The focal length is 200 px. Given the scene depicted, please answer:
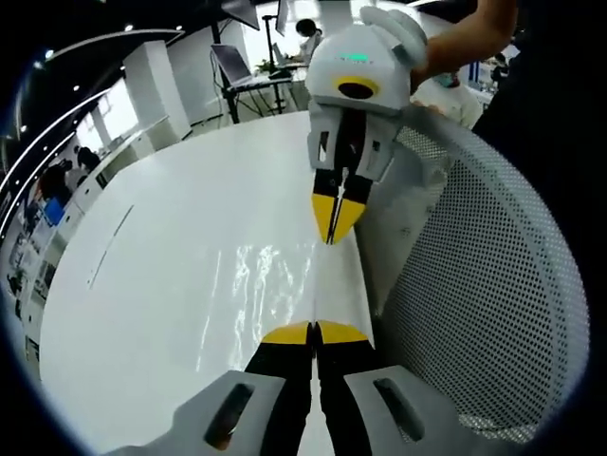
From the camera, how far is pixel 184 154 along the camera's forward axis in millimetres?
594

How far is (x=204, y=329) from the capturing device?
0.194m

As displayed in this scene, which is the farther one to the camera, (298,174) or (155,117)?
(155,117)

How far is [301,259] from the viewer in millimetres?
249

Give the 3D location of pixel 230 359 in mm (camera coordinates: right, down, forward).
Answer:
(-83, 140, 170)

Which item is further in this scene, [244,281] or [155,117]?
[155,117]

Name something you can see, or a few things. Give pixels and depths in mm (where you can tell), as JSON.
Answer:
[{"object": "clear resealable bag", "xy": [254, 285]}, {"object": "white table", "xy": [171, 180], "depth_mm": 464}]

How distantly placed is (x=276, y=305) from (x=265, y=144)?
43.3 centimetres

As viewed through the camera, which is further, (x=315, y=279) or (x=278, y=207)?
(x=278, y=207)

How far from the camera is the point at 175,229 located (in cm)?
31.9

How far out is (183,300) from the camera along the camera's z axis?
221 mm

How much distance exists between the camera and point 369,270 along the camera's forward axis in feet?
0.819

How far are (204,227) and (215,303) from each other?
5.81 inches

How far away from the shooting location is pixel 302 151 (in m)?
0.443

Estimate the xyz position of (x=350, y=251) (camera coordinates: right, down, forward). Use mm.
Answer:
(52, 28, 248)

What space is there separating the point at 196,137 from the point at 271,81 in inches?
15.67

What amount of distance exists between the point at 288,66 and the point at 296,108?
1.947 feet

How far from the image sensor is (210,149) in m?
0.558
